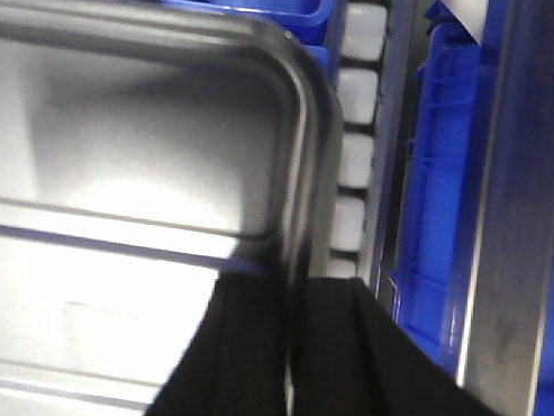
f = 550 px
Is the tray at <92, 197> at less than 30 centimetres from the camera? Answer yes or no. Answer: Yes.
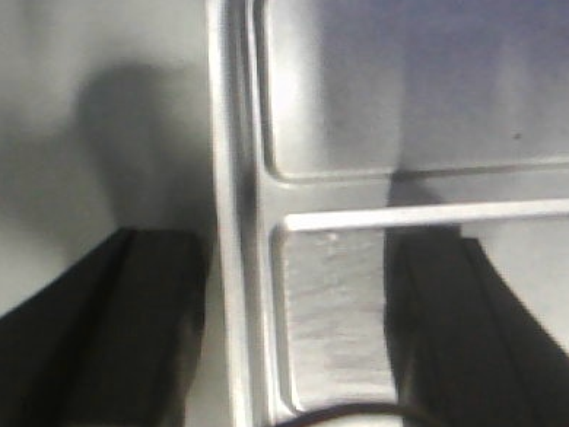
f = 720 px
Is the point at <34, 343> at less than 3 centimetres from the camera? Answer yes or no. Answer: No.
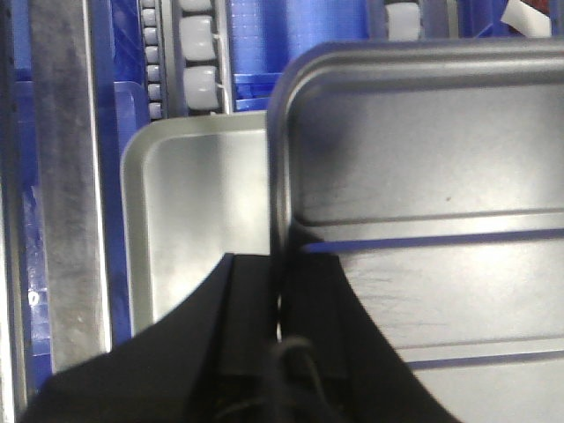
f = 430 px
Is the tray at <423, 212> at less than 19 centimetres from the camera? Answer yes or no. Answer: Yes.
